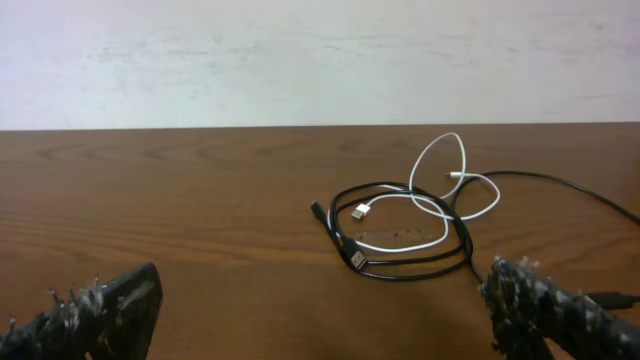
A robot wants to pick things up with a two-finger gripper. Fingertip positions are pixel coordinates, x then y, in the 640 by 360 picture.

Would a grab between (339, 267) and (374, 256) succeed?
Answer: Yes

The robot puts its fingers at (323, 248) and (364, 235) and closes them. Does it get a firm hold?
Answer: No

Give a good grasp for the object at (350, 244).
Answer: [[333, 265], [377, 253]]

